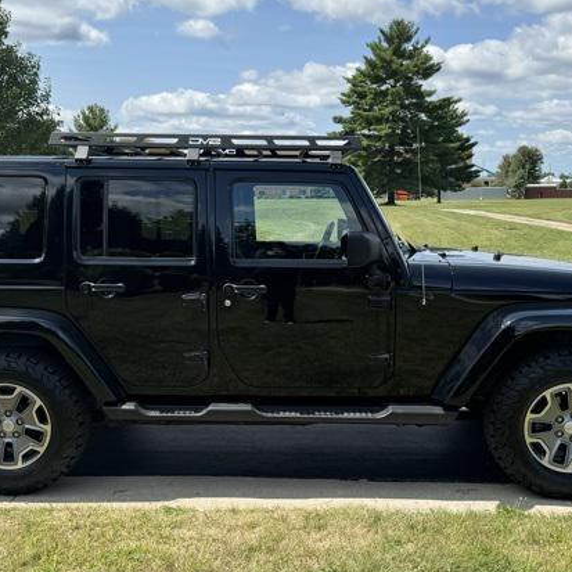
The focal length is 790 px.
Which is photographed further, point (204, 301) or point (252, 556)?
point (204, 301)

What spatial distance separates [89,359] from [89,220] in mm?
783

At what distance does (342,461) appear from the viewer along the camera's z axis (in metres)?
5.09

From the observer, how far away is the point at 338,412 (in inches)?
177

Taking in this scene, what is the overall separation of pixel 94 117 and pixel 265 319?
61.2 metres

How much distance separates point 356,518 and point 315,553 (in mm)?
475

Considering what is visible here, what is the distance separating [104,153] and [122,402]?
4.81 ft

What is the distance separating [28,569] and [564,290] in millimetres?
3175

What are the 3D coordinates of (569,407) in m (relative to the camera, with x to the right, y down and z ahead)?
(1.57, 0.67, 4.38)

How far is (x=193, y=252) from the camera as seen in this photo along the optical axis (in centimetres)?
444

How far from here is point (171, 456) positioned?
17.0 ft

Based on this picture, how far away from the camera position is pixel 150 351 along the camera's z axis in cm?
447

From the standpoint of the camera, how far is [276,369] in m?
4.50

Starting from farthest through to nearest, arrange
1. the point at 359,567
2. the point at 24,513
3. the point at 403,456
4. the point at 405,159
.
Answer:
the point at 405,159, the point at 403,456, the point at 24,513, the point at 359,567

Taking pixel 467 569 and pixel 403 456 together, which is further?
pixel 403 456

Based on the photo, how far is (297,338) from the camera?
175 inches

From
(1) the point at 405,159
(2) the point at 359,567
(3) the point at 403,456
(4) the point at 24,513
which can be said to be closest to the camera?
(2) the point at 359,567

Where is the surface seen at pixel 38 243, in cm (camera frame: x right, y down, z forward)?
(-140, -24, 443)

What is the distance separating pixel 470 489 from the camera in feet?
15.0

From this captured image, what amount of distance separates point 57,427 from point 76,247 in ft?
3.34

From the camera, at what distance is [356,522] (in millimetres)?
3865

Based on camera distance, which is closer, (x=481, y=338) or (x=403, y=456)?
(x=481, y=338)

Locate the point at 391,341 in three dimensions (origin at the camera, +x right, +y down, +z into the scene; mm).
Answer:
(593, 314, 4458)
